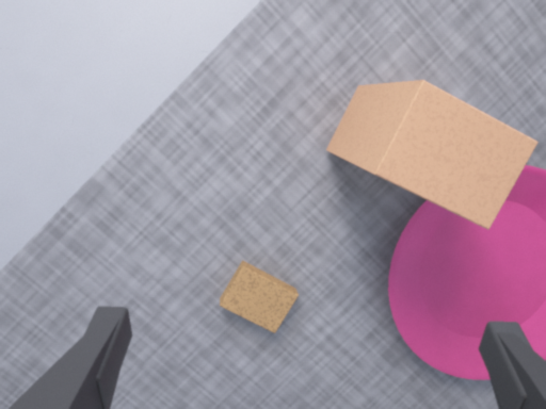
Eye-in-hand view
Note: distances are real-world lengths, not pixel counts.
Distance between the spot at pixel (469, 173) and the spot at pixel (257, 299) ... 22.3 centimetres
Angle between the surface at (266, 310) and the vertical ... 90 degrees
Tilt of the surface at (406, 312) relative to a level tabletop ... 29 degrees
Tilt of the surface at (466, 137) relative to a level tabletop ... 0 degrees
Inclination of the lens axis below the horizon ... 77 degrees
